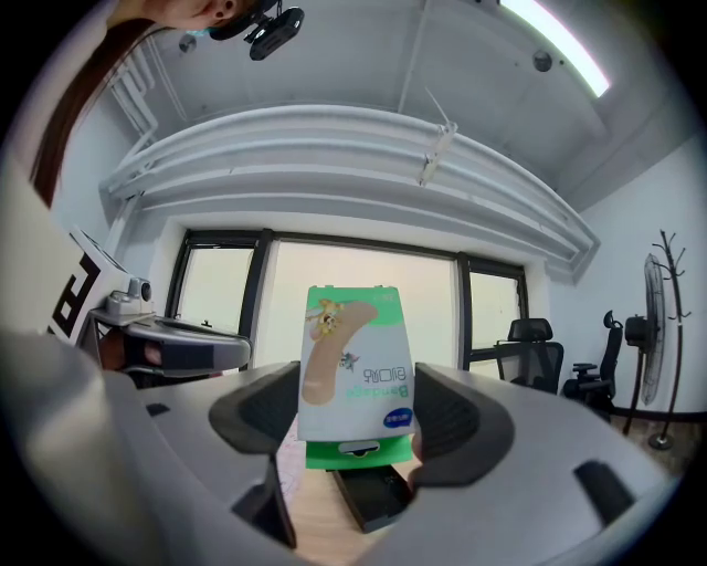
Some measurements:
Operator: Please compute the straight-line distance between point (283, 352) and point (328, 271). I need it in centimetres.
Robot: About 71.8 centimetres.
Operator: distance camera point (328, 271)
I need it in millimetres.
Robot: About 1314 millimetres.
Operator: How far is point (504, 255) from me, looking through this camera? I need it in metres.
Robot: About 1.290 metres.
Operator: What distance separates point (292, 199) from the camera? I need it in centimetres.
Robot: About 103.9 centimetres.
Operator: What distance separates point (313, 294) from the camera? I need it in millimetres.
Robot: About 111 millimetres.
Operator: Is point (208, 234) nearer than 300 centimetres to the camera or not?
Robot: Yes.
